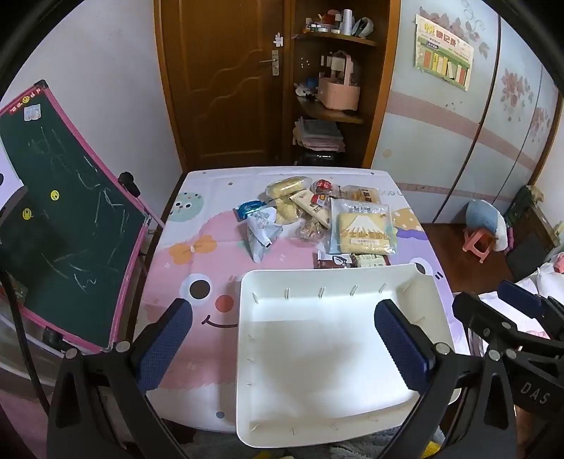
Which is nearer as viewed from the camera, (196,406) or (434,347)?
(434,347)

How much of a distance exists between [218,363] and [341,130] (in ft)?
4.49

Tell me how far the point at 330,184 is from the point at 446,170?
1.09 m

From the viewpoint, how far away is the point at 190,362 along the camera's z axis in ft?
0.95

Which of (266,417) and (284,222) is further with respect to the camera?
(284,222)

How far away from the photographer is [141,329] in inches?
12.57

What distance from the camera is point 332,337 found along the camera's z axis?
1.064 feet

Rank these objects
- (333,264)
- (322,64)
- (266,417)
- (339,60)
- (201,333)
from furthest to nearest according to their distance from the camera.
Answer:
1. (322,64)
2. (339,60)
3. (333,264)
4. (201,333)
5. (266,417)

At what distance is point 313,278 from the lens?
1.089 feet

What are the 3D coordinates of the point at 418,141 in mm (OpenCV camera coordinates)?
(737, -520, 903)

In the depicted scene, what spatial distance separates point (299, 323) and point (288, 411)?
15.0cm

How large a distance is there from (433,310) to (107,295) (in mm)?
754

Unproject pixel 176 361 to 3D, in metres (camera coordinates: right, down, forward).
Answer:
(-0.173, 0.203, 0.290)

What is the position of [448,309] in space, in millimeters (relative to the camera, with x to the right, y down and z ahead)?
(358, 150, 340)

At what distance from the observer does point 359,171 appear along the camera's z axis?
0.64 metres

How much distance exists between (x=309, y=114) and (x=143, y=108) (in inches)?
38.73

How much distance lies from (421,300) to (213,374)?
379 millimetres

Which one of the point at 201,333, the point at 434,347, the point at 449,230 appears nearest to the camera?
the point at 434,347

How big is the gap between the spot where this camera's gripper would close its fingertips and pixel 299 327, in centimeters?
23.5

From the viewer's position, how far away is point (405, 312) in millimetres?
344

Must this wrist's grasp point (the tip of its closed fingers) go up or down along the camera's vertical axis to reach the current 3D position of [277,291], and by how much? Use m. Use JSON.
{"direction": "down", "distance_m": 0.052}

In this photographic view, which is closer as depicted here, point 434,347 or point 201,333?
point 434,347

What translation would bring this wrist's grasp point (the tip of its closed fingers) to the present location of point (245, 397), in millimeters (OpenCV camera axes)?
(-46, 171, 95)

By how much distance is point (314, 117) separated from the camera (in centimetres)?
93.5

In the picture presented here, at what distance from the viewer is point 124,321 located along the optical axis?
84.4 centimetres

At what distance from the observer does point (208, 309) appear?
355 millimetres

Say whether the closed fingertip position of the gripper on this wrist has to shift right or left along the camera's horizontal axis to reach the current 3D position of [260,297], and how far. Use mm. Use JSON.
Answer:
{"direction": "left", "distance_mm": 35}
